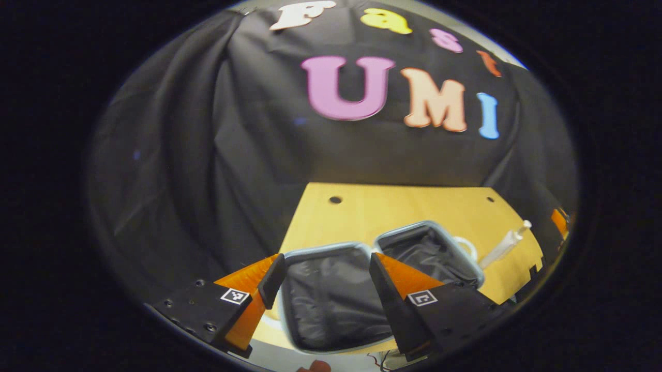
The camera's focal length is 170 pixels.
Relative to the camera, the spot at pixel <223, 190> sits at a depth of 651 mm.
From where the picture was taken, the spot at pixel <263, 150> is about 672 mm away.
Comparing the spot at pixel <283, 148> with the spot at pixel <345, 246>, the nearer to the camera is the spot at pixel <345, 246>.
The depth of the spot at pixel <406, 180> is 739 mm.
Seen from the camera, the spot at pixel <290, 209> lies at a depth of 884 mm.
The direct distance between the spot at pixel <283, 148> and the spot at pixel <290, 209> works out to 391 mm.
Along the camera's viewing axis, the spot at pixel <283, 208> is 873 mm out.
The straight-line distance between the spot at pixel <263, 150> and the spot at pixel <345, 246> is 574 mm.
